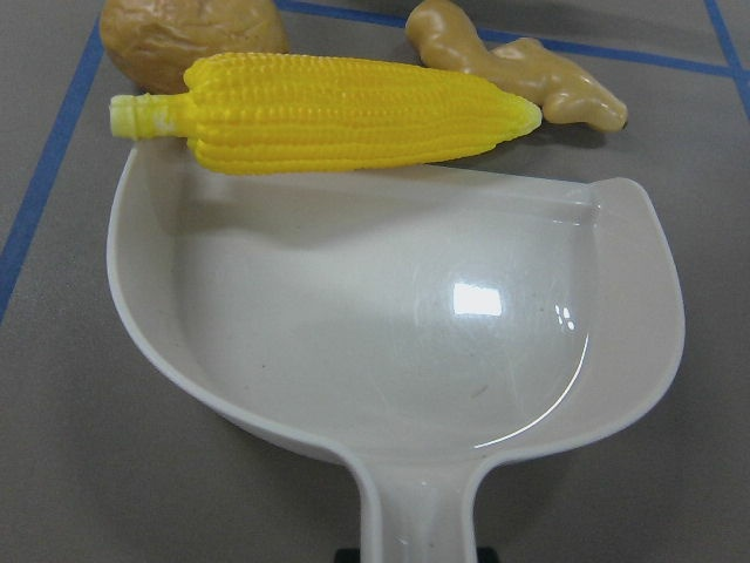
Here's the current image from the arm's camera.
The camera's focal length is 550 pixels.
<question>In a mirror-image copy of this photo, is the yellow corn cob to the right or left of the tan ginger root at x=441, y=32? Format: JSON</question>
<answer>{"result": "right"}</answer>
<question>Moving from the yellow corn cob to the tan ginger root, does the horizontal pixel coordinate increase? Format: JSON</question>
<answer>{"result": "yes"}</answer>
